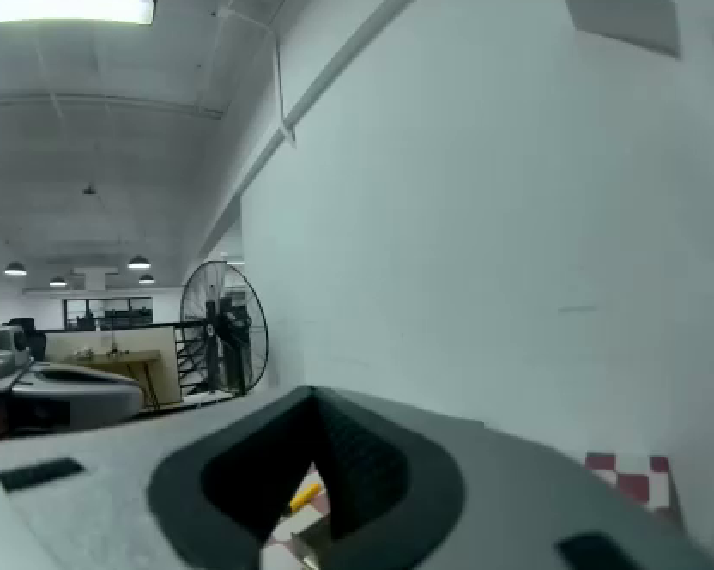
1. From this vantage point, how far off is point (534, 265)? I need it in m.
0.501 m
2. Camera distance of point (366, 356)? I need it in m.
0.897 m
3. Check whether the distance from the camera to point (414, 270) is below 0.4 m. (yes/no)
no
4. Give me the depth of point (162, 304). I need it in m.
5.314 m
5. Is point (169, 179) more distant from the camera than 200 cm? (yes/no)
yes
